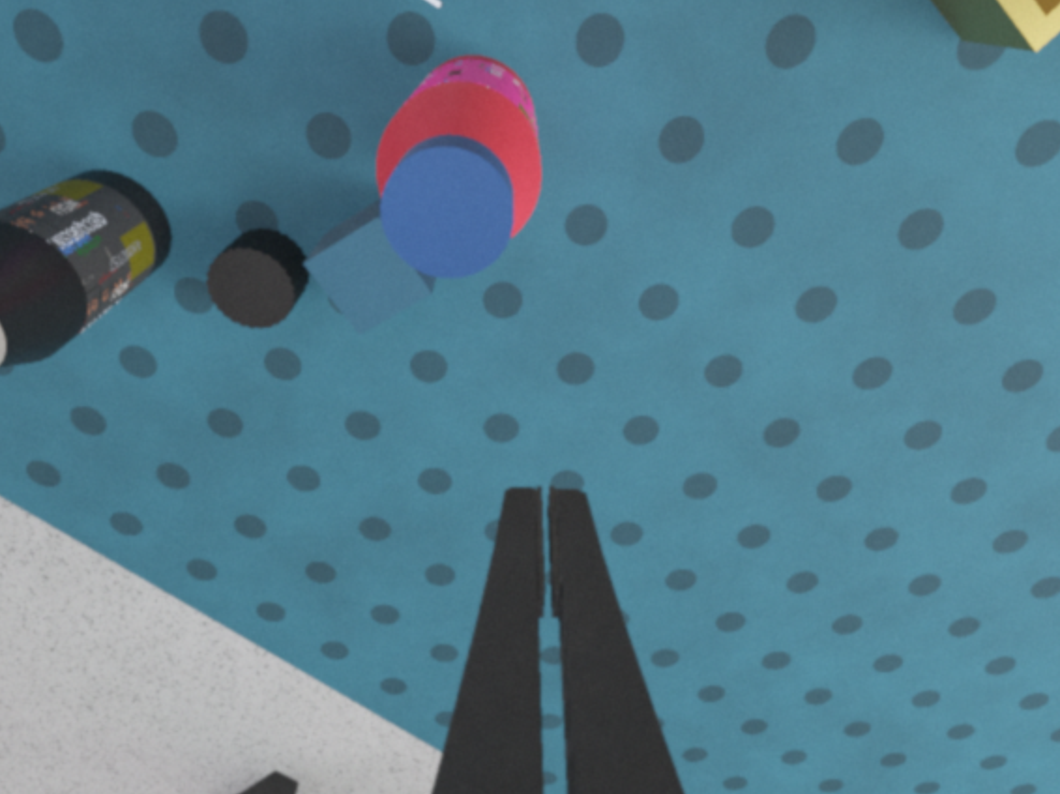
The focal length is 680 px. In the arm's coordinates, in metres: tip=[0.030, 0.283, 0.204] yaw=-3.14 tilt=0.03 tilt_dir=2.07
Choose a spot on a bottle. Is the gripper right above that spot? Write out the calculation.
Bottle: at (457, 175)
Where the gripper would land: (527, 182)
Gap right in the picture ≈ -0.018 m
Gap up in the picture ≈ 0.031 m
Picture right, in the arm's axes = (cos(yaw), sin(yaw)) = (cos(-3.14), sin(-3.14)) = (-1.000, -0.002)
Picture up, in the arm's axes = (-sin(yaw), cos(yaw)) = (0.002, -1.000)
Move = gap right × picture right + gap up × picture up = -0.018 × (-1.000, -0.002) + 0.031 × (0.002, -1.000) = (0.018, -0.031) m
Target = tip + move = (0.030, 0.283) + (0.018, -0.031) = (0.048, 0.252) m
Distance to move = √(0.018² + (-0.031)²) = 0.036 m
Lined up (within 0.02 m)? 0.036 ≥ 0.02, so no
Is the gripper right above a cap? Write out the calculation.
Cap: at (259, 278)
Where the gripper would land: (527, 182)
Gap right in the picture ≈ -0.101 m
Gap up in the picture ≈ -0.033 m
Picture right, in the arm's axes = (cos(yaw), sin(yaw)) = (cos(-3.14), sin(-3.14)) = (-1.000, -0.002)
Picture up, in the arm's axes = (-sin(yaw), cos(yaw)) = (0.002, -1.000)
Move = gap right × picture right + gap up × picture up = -0.101 × (-1.000, -0.002) + (-0.033) × (0.002, -1.000) = (0.101, 0.033) m
Target = tip + move = (0.030, 0.283) + (0.101, 0.033) = (0.131, 0.316) m
Distance to move = √(0.101² + 0.033²) = 0.106 m
Lined up (within 0.02 m)? 0.106 ≥ 0.02, so no
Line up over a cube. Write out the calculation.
Cube: at (366, 272)
Where the gripper would land: (527, 182)
Gap right in the picture ≈ -0.058 m
Gap up in the picture ≈ -0.025 m
Picture right, in the arm's axes = (cos(yaw), sin(yaw)) = (cos(-3.14), sin(-3.14)) = (-1.000, -0.002)
Picture up, in the arm's axes = (-sin(yaw), cos(yaw)) = (0.002, -1.000)
Move = gap right × picture right + gap up × picture up = -0.058 × (-1.000, -0.002) + (-0.025) × (0.002, -1.000) = (0.058, 0.025) m
Target = tip + move = (0.030, 0.283) + (0.058, 0.025) = (0.088, 0.308) m
Distance to move = √(0.058² + 0.025²) = 0.063 m
Lined up before moving (within 0.02 m)? 0.063 ≥ 0.02, so no
